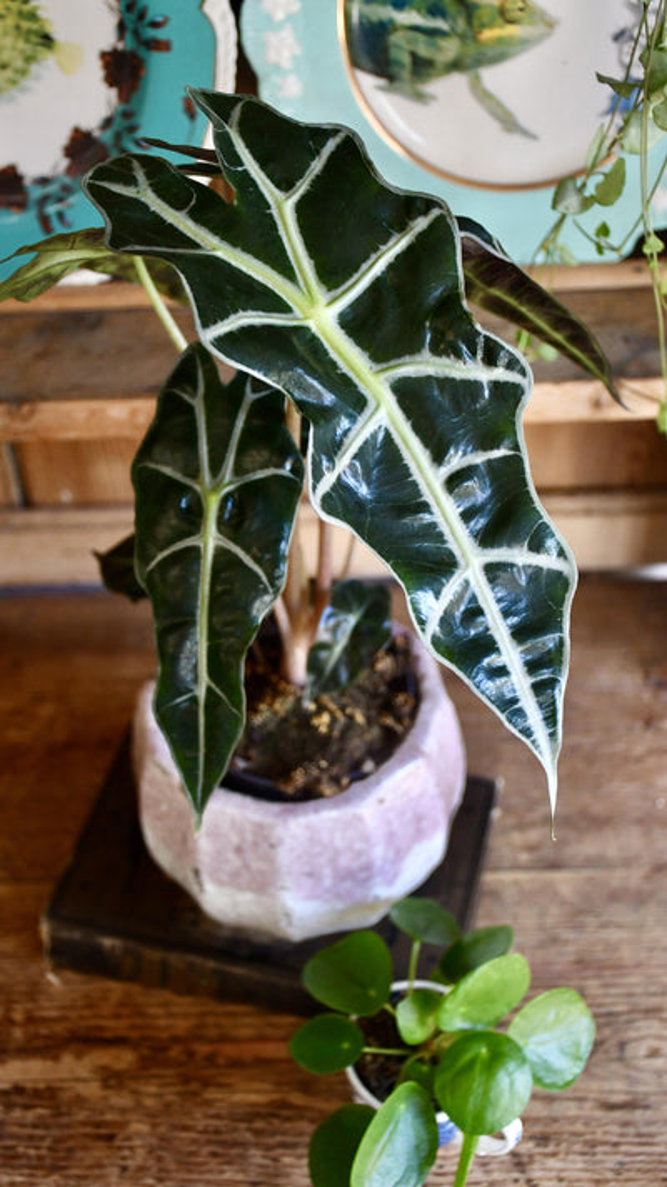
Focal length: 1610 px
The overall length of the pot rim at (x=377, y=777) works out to 13 cm.
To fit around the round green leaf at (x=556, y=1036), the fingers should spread 3 cm.
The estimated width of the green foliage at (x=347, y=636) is 3 cm.
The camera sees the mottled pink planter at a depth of 69 cm.
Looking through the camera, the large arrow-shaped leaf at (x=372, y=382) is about 53 cm away.
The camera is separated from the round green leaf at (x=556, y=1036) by 63 cm.
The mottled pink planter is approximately 13 cm in width.
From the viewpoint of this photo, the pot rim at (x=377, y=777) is 70 cm away.
